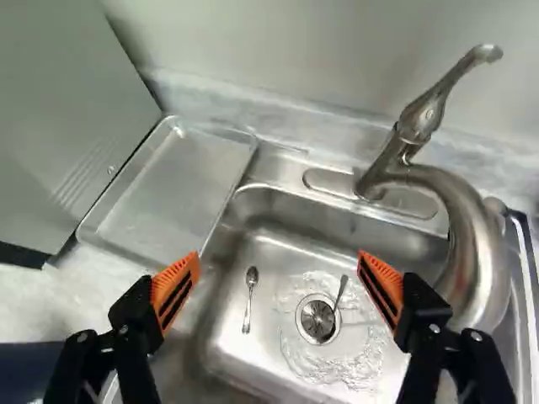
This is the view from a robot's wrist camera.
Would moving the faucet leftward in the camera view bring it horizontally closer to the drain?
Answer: yes
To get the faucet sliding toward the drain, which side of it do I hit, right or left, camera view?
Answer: right
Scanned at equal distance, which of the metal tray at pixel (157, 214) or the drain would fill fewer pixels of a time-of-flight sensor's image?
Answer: the drain
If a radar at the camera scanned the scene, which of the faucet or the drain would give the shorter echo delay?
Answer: the faucet
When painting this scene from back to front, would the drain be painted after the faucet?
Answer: no
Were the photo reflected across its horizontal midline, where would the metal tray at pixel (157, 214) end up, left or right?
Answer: left
